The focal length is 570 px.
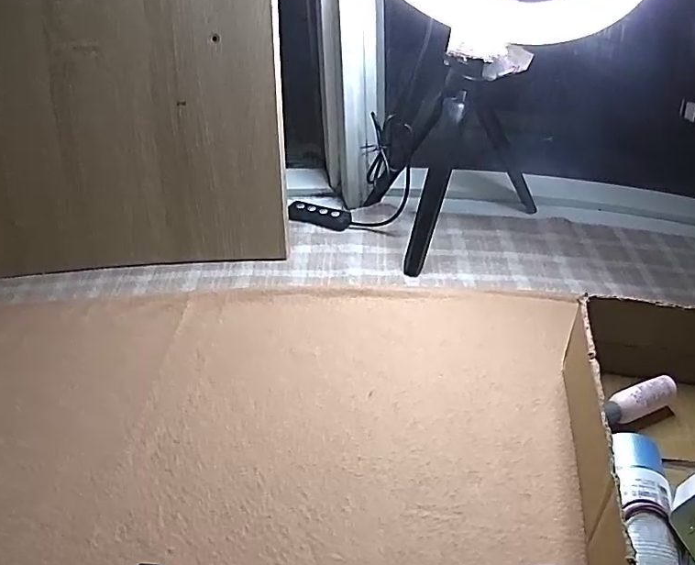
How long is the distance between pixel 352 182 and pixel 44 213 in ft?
1.031

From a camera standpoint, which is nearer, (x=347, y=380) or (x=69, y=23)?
(x=347, y=380)

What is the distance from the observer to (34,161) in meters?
0.489

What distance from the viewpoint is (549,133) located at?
0.596 metres

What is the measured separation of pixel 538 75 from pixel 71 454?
56.6cm

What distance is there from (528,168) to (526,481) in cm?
41.4

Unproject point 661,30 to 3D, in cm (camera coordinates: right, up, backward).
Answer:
(33.6, 30.2, -51.4)

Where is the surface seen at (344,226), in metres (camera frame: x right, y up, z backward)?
(-0.003, 0.057, -0.564)

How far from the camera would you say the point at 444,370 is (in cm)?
39.0

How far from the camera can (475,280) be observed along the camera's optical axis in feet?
1.594

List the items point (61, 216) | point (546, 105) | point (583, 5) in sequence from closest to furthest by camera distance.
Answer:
point (583, 5), point (61, 216), point (546, 105)

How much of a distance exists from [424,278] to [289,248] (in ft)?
0.421

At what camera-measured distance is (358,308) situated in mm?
451

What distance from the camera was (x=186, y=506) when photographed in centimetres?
30.2

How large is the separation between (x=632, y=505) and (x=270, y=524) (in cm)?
19.9

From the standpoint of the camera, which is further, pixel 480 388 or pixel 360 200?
pixel 360 200

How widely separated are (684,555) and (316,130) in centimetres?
52.6

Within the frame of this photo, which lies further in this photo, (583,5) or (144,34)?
(144,34)

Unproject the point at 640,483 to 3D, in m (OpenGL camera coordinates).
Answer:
(0.160, -0.100, -0.261)

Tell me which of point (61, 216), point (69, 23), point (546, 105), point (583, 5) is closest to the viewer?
point (583, 5)

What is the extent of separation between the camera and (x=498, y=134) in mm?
518

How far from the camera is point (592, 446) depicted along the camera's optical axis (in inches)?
11.14

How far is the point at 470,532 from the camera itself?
283 millimetres
